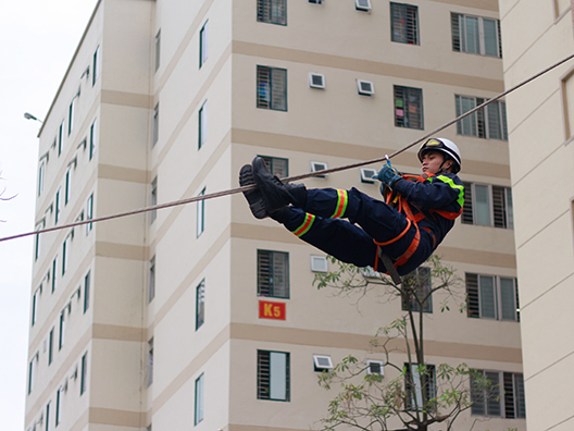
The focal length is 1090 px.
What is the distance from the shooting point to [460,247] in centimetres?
2463

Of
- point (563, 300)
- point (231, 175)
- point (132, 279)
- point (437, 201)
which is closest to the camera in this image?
point (437, 201)

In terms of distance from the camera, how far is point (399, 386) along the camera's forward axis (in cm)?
1801

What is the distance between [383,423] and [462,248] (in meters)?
7.81

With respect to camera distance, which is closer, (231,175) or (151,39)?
(231,175)

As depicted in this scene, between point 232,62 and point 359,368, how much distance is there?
23.6 ft

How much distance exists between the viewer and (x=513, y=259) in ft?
82.5

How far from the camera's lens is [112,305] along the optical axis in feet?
95.6

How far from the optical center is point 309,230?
8.57 m

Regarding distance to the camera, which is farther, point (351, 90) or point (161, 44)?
point (161, 44)

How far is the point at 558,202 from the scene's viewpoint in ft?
57.4

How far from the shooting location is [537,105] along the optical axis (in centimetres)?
1838

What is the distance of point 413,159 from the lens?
25196 mm

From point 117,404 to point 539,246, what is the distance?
1405 cm

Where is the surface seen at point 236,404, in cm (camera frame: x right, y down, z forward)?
(-100, 372, 2155)

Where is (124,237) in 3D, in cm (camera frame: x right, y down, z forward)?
(-443, 61, 2976)

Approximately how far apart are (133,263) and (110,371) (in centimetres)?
301

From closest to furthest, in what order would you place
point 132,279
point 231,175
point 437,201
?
point 437,201, point 231,175, point 132,279

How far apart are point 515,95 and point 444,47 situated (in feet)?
24.3

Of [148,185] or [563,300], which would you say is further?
[148,185]

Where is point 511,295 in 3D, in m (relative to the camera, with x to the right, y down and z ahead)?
(5.10, 1.82, 24.93)

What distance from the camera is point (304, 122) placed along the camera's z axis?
24.2 metres

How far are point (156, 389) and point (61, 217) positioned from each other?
10.5m
